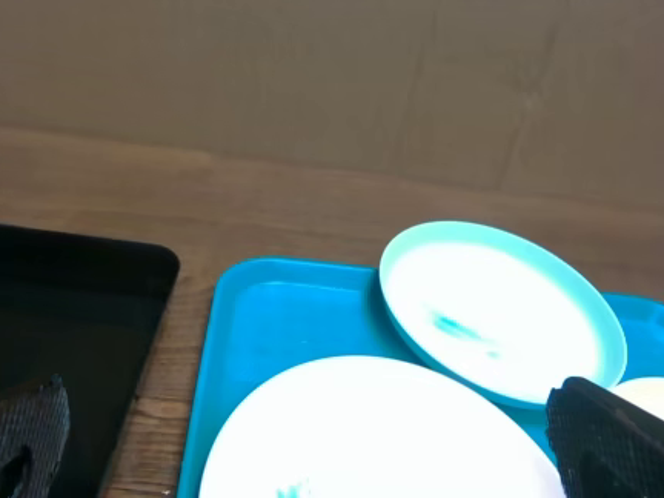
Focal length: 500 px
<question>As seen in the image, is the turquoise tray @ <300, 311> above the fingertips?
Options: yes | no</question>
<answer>yes</answer>
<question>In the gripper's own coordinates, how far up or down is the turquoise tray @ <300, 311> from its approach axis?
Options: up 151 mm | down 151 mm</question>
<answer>down 151 mm</answer>
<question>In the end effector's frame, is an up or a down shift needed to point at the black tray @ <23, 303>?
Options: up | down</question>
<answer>down</answer>
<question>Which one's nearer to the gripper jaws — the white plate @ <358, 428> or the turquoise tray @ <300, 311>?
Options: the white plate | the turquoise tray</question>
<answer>the white plate</answer>
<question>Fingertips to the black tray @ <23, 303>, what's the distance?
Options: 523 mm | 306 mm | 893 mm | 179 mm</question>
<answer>306 mm</answer>
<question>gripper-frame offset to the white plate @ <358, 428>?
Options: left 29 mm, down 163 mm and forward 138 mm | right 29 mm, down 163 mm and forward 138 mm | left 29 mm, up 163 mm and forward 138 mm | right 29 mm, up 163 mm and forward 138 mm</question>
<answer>right 29 mm, down 163 mm and forward 138 mm</answer>
